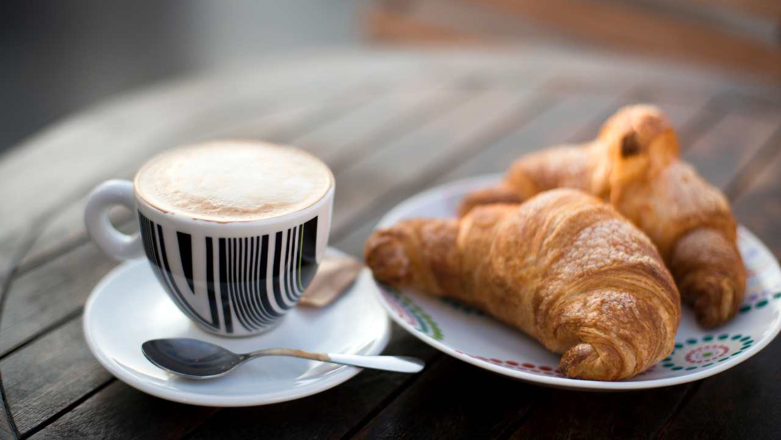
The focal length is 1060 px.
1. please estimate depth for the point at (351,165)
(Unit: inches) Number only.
28.8
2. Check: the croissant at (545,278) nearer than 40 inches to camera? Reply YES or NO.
YES
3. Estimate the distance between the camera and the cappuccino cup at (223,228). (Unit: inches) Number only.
18.3
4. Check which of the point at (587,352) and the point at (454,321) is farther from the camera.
point at (454,321)
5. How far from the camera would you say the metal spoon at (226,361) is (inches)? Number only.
18.8
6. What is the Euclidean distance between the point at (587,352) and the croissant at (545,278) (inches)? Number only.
1.9
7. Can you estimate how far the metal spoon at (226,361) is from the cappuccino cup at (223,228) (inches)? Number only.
2.4
